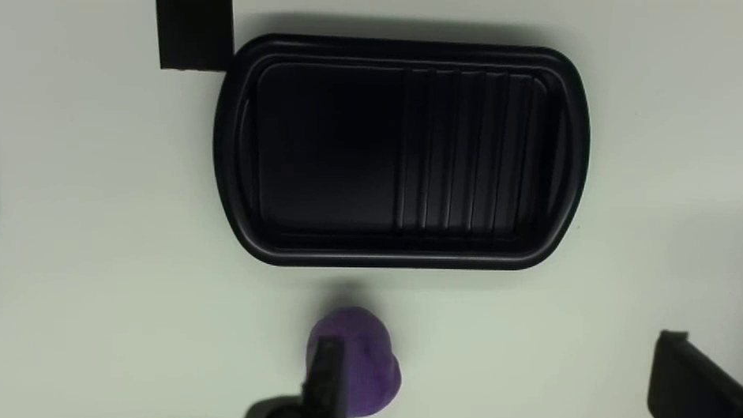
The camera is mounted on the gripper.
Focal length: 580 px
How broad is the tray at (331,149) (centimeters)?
15.3 cm
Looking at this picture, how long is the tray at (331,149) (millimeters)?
254 mm
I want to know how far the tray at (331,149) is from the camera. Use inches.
16.2 in
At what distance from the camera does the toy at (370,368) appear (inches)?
15.7 in
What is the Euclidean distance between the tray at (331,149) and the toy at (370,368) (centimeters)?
15.7 cm
